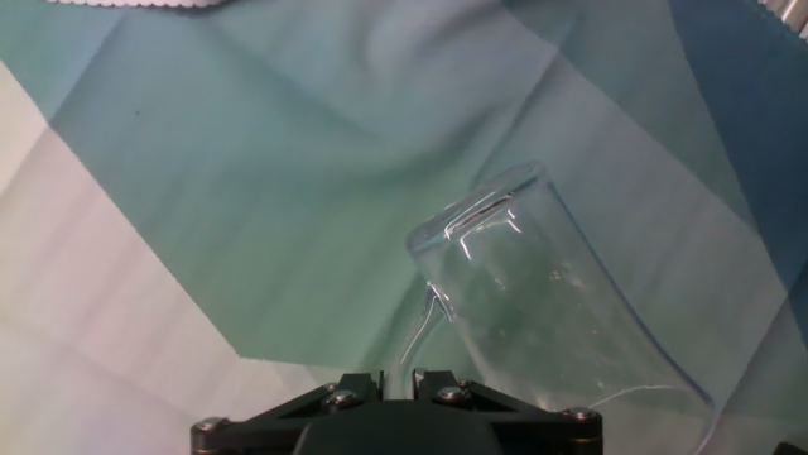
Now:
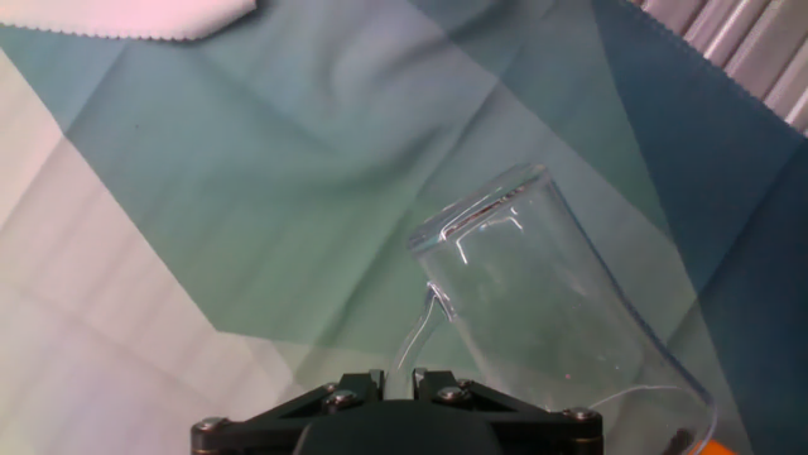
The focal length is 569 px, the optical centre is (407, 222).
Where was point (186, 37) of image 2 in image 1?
[195, 4]
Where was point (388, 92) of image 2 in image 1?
[432, 69]
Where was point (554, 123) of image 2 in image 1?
[622, 100]
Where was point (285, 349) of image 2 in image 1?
[321, 372]
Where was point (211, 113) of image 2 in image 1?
[226, 95]
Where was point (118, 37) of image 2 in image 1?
[112, 4]
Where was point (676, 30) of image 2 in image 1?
out of view
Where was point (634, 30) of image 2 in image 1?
out of view
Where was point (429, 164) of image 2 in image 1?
[482, 151]
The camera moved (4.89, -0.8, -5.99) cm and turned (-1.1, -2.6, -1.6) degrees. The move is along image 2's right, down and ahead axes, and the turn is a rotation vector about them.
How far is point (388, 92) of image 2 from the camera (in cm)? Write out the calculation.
Match in image 1: (432, 69)
Lens distortion: small
With the camera's turn undone = (432, 69) rotated by (1.1, 2.6, 1.6) degrees = (463, 58)
Disparity in x = 463 - 388 = 75 px
Pixels from centre = 463 - 407 = 56 px
Depth = (focal length * move right - pixels from centre * move ahead) / disparity = (569 * 4.89 - 56 * (-5.99)) / 75 = (2782.41 - (-335.44)) / 75 = 3117.85 / 75 = 41.6 cm
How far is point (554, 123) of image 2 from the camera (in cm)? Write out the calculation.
Match in image 1: (622, 100)
Lens distortion: small
With the camera's turn undone = (622, 100) rotated by (1.1, 2.6, 1.6) degrees = (657, 93)
Disparity in x = 657 - 554 = 103 px
Pixels from centre = 657 - 407 = 250 px
Depth = (focal length * move right - pixels from centre * move ahead) / disparity = (569 * 4.89 - 250 * (-5.99)) / 103 = (2782.41 - (-1497.5)) / 103 = 4279.91 / 103 = 41.6 cm
